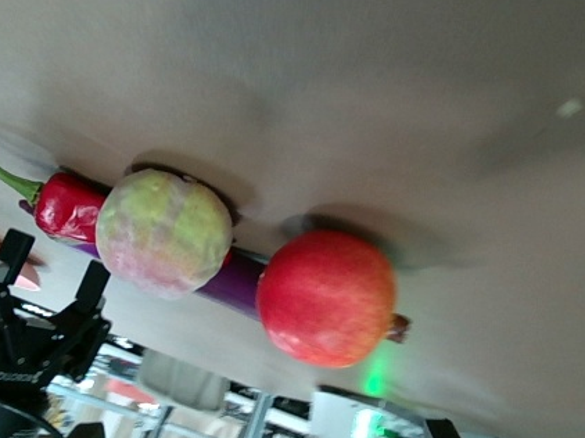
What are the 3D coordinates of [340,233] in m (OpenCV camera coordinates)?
(0.027, 0.008, 0.303)

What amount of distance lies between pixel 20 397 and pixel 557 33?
45.9 cm

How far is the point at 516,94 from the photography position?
0.17 metres

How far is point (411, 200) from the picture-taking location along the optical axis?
0.26 m

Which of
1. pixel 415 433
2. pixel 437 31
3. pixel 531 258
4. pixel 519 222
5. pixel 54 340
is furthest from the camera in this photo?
pixel 415 433

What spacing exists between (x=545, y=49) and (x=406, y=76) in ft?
0.14

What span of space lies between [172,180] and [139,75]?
7.9 cm

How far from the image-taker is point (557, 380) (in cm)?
45.2

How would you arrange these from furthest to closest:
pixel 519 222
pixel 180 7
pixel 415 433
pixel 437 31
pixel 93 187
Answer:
1. pixel 415 433
2. pixel 93 187
3. pixel 519 222
4. pixel 180 7
5. pixel 437 31

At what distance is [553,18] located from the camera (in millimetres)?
141

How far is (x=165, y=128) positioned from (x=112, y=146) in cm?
5.8

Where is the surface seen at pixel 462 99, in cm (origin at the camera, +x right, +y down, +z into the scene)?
(5.7, -4.0, 18.0)

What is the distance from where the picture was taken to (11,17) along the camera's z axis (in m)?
0.23

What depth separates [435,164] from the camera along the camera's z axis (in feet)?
0.72

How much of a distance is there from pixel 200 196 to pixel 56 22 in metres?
0.12

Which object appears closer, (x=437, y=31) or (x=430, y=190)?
(x=437, y=31)

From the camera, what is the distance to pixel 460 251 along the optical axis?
287 mm

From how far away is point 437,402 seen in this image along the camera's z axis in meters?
0.78

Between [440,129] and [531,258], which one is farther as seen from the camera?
[531,258]

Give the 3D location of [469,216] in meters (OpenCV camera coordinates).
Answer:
(0.083, -0.001, 0.250)

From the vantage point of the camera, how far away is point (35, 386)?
0.45m

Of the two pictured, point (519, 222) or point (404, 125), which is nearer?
point (404, 125)

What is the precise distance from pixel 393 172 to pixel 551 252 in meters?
0.09
